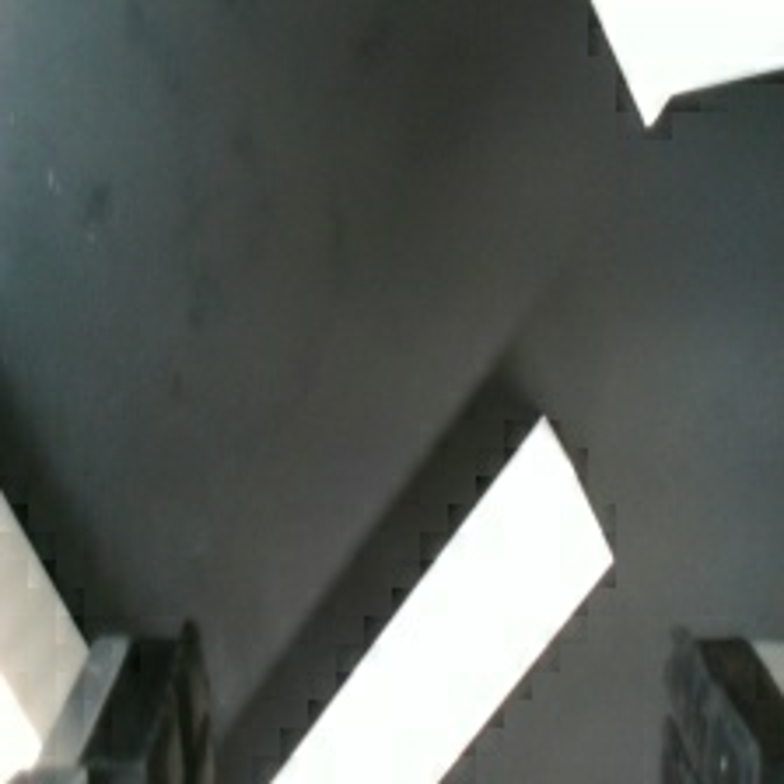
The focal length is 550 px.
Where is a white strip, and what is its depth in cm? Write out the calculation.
Position in the image: (533, 547)
Opposite edges: (410, 601), (517, 680)
Apparent size = √((517 − 410)² + (680 − 601)²) = 133 px
Physical size ≈ 4.0 cm
Depth = focal length × physical size ÷ apparent size = 550 × 4.0 ÷ 133 = 16.5 cm
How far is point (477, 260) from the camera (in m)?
0.178
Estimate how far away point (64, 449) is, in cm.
18.7
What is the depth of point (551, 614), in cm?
15.8
